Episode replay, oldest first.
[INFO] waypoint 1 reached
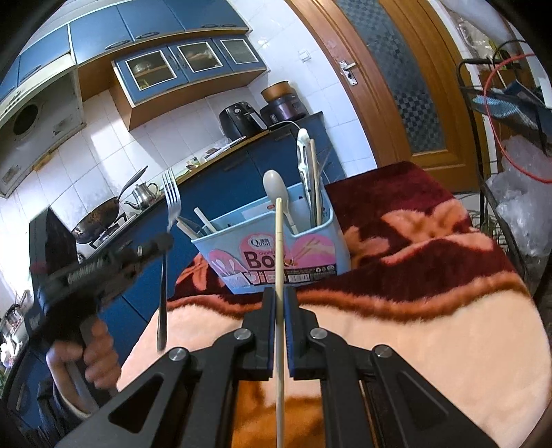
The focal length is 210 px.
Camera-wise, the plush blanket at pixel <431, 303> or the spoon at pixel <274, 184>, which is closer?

the plush blanket

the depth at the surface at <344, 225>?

about 32.6 cm

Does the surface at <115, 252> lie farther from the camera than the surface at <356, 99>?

no

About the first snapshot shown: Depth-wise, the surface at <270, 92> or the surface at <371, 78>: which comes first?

the surface at <371, 78>

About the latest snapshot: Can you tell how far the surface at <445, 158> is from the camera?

about 93.6 cm

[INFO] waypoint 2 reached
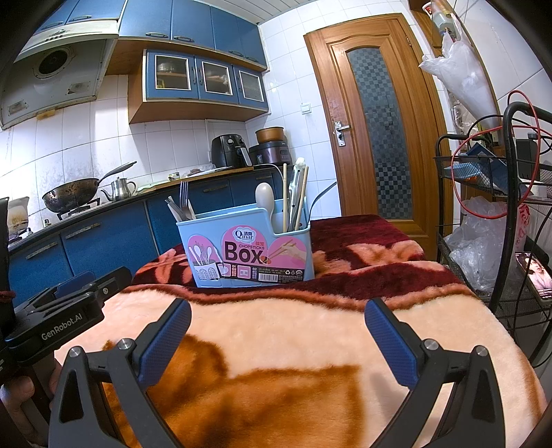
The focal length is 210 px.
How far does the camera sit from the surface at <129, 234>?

about 66.3 cm

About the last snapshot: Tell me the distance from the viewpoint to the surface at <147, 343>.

about 6.6 cm

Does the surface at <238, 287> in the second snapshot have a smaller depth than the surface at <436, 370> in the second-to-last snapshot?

no

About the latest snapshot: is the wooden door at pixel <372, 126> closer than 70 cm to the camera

no

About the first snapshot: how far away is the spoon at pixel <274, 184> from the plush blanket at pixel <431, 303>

about 22.3 cm

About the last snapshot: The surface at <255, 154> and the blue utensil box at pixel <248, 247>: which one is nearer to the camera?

the blue utensil box at pixel <248, 247>

